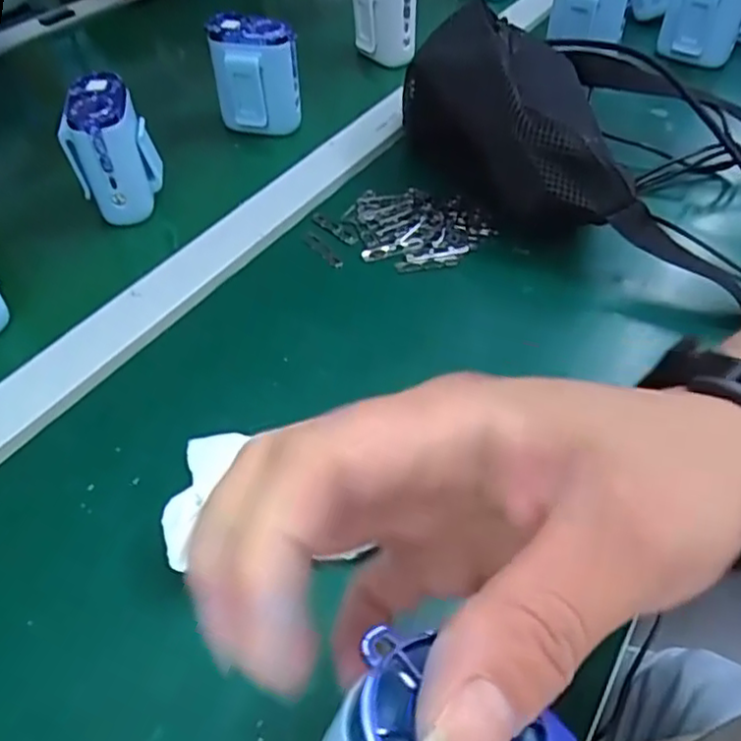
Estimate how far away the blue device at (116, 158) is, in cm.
46.2
